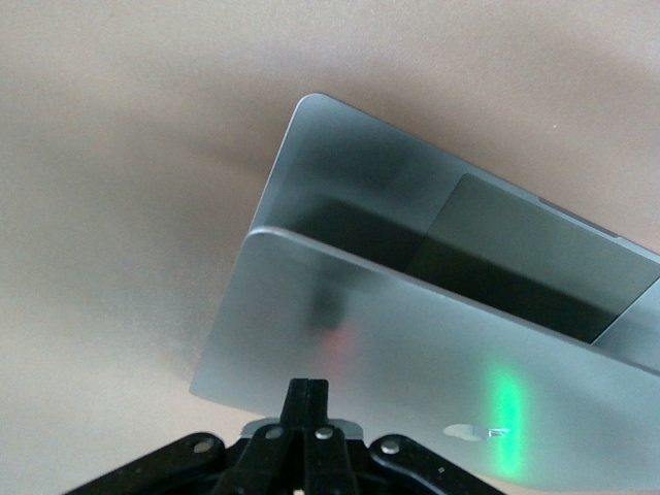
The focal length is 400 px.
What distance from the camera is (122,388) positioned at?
0.894 feet

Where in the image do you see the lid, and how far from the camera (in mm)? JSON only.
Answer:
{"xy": [392, 340], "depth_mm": 199}

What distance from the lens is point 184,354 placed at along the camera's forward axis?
256 mm

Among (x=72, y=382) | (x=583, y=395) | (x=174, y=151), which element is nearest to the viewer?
(x=174, y=151)

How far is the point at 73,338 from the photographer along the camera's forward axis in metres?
0.25

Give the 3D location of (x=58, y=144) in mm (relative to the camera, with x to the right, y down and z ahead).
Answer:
(-131, -51, 188)

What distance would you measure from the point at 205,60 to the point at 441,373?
7.45 inches

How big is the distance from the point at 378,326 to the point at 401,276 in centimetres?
3.2

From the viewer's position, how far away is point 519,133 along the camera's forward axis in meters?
0.19

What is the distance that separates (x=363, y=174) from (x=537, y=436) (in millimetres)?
194

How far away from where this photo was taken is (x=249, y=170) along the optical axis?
0.20 meters

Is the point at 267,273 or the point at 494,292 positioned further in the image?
the point at 494,292

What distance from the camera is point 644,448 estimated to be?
0.24 m

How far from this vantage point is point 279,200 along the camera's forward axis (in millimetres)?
198

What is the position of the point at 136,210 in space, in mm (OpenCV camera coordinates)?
(-102, -21, 206)

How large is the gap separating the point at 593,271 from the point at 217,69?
22.0cm

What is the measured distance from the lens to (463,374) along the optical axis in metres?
0.21

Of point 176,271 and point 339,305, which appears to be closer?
point 339,305

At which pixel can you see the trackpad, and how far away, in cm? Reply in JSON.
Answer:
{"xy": [527, 258], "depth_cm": 21.5}
